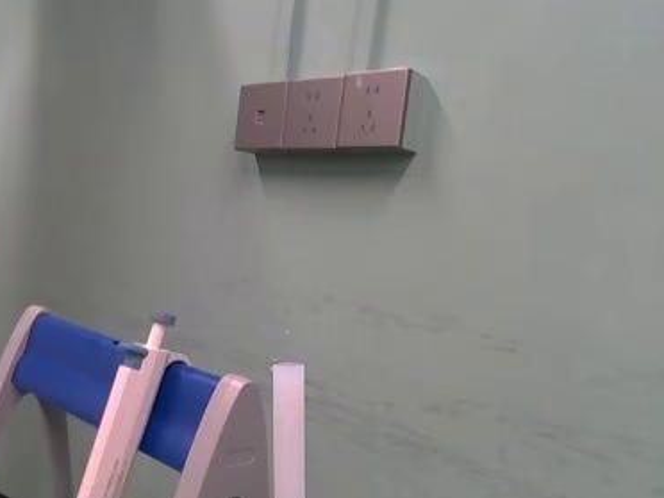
Compared with the spot at pixel 607,213, is the spot at pixel 79,45 farther from the camera?
=> Yes
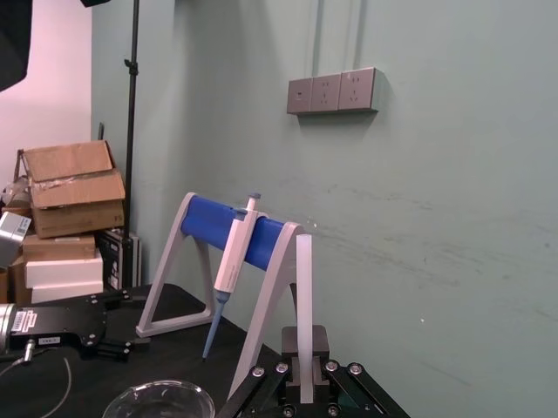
Compared with the spot at pixel 166,237, is the spot at pixel 99,50 farther from the camera?
=> Yes
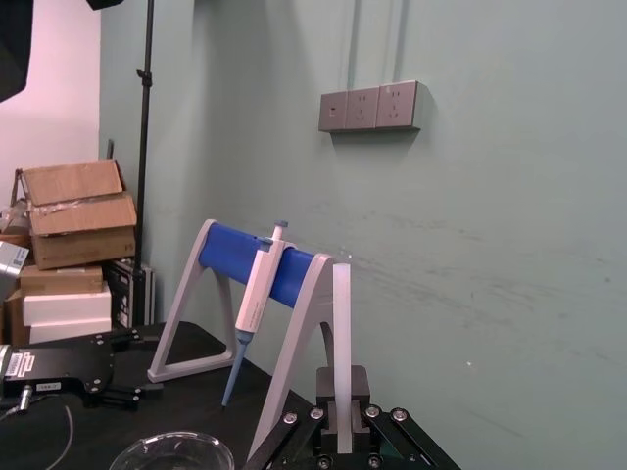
Compared with the spot at pixel 48,98, is the spot at pixel 594,274 farther from the camera?
=> No
